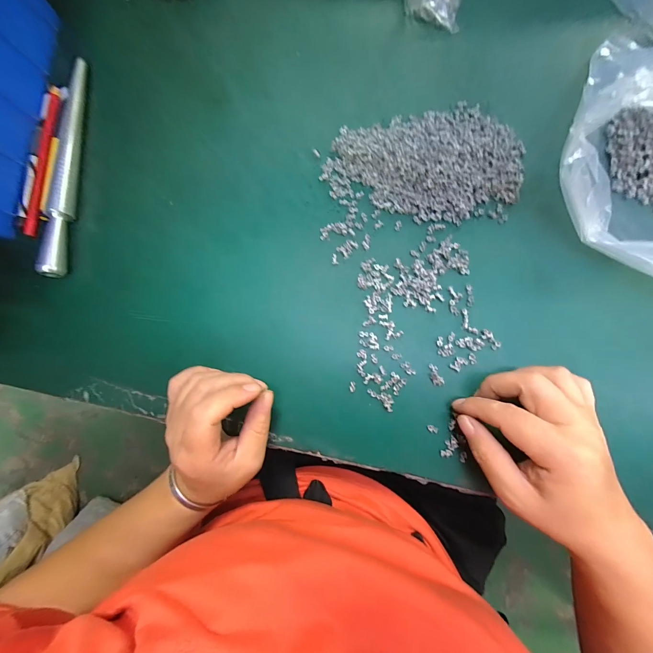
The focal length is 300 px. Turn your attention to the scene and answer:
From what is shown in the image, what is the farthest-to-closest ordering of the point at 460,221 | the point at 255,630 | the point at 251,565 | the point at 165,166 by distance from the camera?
the point at 165,166
the point at 460,221
the point at 251,565
the point at 255,630

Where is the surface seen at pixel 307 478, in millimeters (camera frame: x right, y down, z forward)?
(-21, 164, 323)

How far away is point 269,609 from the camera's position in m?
0.156

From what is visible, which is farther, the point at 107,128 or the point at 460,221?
the point at 107,128

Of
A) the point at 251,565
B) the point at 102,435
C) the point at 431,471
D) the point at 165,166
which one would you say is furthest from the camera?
the point at 102,435

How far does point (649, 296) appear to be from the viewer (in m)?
0.248

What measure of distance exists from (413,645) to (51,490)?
1.358 metres

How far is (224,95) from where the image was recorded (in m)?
0.312

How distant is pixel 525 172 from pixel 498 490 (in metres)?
0.264

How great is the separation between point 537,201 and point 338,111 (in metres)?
0.203

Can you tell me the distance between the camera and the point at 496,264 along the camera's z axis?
259 millimetres

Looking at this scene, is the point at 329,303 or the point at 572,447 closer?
the point at 572,447

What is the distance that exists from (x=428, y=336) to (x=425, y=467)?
108 millimetres

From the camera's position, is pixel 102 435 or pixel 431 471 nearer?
pixel 431 471

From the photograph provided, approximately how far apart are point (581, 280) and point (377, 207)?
0.598ft

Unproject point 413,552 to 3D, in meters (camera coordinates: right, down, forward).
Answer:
(0.066, 0.173, 0.229)

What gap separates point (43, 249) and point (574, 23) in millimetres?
549

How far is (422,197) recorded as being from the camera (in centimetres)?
26.8

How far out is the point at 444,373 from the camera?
250 millimetres

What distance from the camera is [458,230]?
0.266m

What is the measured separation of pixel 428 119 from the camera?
0.277 m

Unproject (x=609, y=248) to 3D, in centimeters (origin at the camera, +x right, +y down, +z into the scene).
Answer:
(22.1, -6.1, 23.4)

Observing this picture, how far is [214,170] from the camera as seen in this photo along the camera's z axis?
301 millimetres
